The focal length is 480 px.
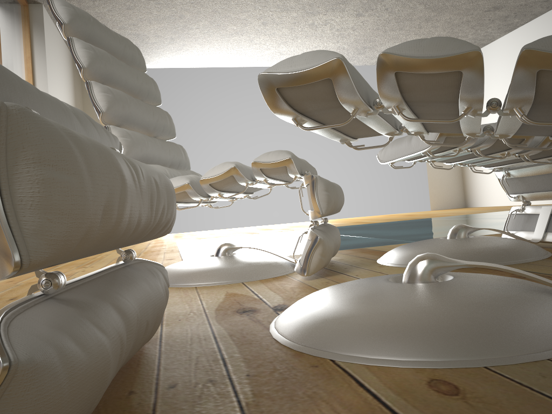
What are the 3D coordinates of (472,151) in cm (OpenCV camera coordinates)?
(61, -13, 149)

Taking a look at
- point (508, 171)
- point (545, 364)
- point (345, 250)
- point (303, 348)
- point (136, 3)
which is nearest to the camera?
point (545, 364)

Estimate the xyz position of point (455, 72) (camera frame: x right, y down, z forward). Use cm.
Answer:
(22, -15, 58)

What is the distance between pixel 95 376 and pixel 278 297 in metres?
0.74

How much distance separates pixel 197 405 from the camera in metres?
0.53

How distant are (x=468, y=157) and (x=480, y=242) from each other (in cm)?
33

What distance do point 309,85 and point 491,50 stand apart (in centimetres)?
751

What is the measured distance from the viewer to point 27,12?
4.69 m

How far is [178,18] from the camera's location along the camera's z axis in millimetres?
5367

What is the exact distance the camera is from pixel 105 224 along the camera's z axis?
0.42 m

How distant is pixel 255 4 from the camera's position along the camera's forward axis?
5.16 meters

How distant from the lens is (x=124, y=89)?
5.82ft

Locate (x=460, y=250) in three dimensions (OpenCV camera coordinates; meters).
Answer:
(0.56, 0.17, 1.44)

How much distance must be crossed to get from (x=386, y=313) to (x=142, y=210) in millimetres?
374

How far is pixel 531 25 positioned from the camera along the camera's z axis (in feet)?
20.9

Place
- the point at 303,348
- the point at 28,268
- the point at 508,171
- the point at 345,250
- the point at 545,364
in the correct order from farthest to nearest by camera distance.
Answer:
the point at 345,250 > the point at 508,171 > the point at 303,348 > the point at 545,364 > the point at 28,268

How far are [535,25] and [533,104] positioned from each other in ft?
22.3

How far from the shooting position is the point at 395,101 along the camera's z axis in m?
0.66

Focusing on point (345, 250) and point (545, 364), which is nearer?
point (545, 364)

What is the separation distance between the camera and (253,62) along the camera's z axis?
714cm

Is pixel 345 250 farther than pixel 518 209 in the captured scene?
Yes

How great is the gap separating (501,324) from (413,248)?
0.95 m

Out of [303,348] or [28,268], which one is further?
[303,348]
